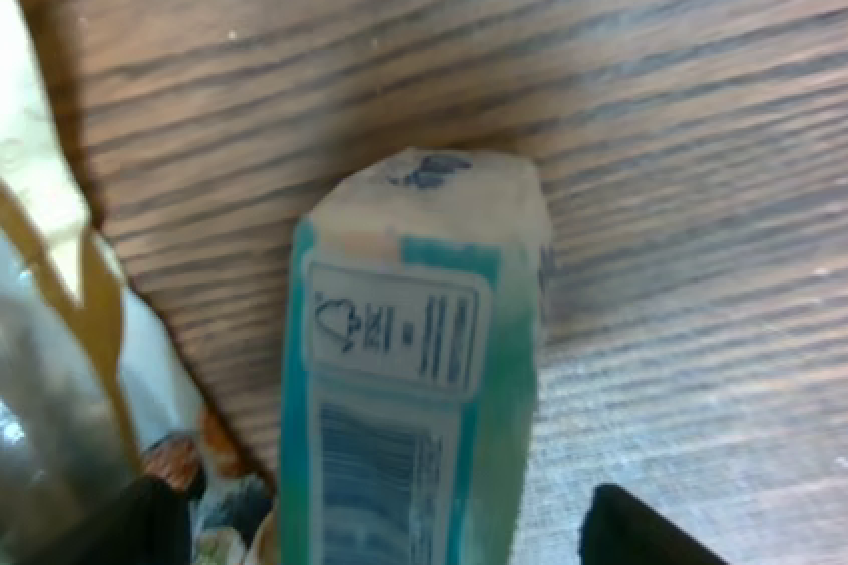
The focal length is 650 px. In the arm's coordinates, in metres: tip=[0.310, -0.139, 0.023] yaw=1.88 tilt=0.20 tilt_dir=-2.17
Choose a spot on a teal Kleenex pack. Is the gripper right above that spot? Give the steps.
Teal Kleenex pack: pixel (424, 241)
Spot straight below the gripper: (373, 514)
Offset right in the image ≈ 0.007 m
Offset up in the image ≈ 0.046 m
Image right, in the arm's axes = (cos(yaw), sin(yaw)) = (cos(1.88), sin(1.88)) = (-0.304, 0.953)
Image up, in the arm's axes = (-sin(yaw), cos(yaw)) = (-0.953, -0.304)
Move = offset right × image right + offset up × image up = 0.007 × (-0.304, 0.953) + 0.046 × (-0.953, -0.304) = (-0.046, -0.007) m
New position = tip + move = (0.310, -0.139) + (-0.046, -0.007) = (0.264, -0.146) m
Distance to move = √((-0.046)² + (-0.007)²) = 0.047 m
Lined up (within 0.02 m)? 0.047 ≥ 0.02, so no
